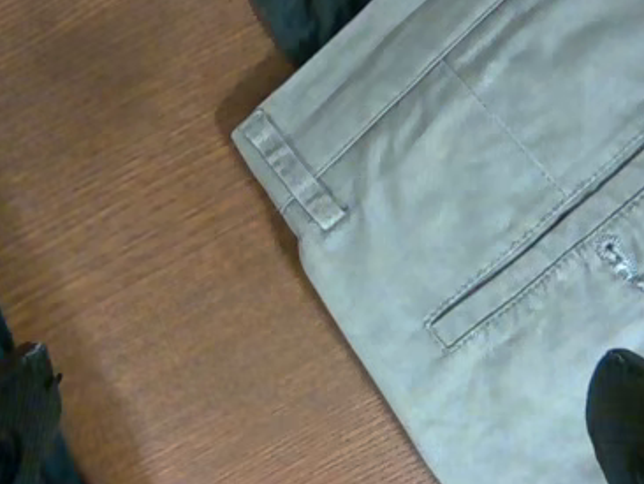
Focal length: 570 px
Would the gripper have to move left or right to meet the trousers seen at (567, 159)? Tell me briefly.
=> Right!
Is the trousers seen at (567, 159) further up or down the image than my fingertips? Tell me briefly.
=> In the image, the trousers seen at (567, 159) appears further up.
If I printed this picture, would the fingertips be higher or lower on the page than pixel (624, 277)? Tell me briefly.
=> In the picture, the fingertips appear lower than pixel (624, 277).
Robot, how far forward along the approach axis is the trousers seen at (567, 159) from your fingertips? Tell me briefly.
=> Approx. 11.6 centimetres.
